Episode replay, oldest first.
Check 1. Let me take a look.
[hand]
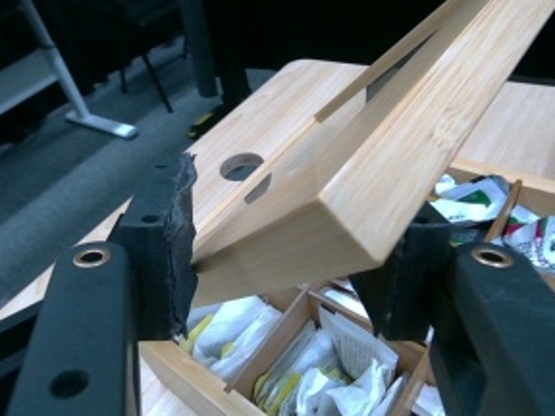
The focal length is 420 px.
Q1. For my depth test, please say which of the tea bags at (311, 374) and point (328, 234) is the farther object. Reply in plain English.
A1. The tea bags at (311, 374) is farther.

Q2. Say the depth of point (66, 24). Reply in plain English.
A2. About 193 cm.

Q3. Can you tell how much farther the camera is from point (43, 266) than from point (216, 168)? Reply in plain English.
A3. Roughly 86 cm farther from the camera.

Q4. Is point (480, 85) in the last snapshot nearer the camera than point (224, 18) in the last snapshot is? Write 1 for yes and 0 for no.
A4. 1

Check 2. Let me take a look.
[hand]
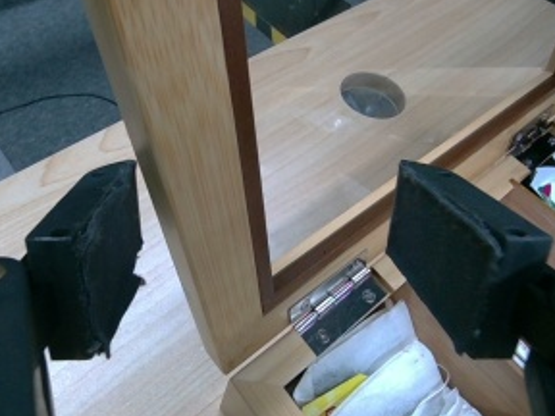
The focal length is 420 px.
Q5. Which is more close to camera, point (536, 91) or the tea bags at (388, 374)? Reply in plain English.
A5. The tea bags at (388, 374) sits closer.

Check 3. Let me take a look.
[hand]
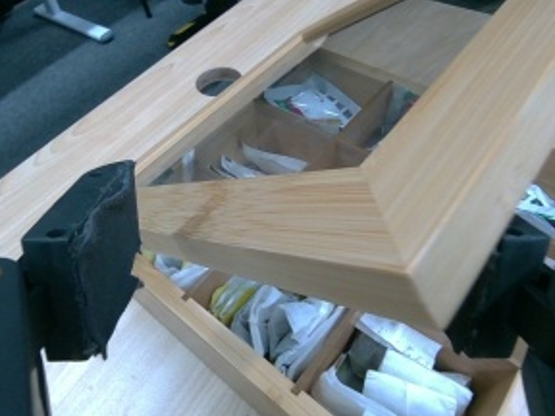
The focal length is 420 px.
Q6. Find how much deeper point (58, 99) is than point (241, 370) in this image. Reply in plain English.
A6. Something like 129 cm.

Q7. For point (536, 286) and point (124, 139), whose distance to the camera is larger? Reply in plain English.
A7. Point (124, 139) is the farther one.

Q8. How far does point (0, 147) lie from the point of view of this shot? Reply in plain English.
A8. About 133 cm.

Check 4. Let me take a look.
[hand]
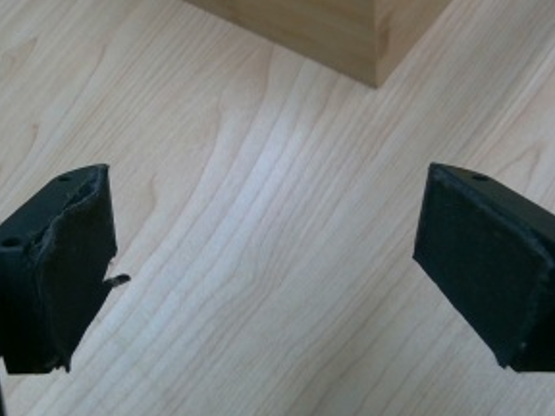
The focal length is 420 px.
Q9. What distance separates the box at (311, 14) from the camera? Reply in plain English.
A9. 18 cm, roughly.

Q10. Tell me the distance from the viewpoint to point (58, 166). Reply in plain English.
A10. 22 cm from the camera.

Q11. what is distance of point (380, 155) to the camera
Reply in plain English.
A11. The depth is 18 cm.

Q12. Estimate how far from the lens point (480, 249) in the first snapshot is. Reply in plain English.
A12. 8 cm or so.

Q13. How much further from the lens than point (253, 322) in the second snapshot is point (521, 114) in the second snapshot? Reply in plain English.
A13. 7 cm.

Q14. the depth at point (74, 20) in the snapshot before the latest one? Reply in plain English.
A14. Roughly 173 cm from the viewpoint.

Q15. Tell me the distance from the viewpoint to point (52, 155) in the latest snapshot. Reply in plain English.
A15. About 23 cm.

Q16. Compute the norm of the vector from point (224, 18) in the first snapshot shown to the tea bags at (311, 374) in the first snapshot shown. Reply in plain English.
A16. It's about 139 cm.

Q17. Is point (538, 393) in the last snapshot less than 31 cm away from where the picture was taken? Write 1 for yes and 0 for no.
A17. 1

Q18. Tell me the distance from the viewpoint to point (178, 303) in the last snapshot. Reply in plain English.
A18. About 18 cm from the camera.

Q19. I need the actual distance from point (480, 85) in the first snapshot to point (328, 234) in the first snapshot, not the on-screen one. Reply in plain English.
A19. roughly 5 cm

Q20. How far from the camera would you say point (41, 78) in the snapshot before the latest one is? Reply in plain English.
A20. About 156 cm from the camera.

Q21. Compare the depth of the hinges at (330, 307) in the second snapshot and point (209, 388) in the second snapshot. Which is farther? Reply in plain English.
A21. Farther: point (209, 388) in the second snapshot

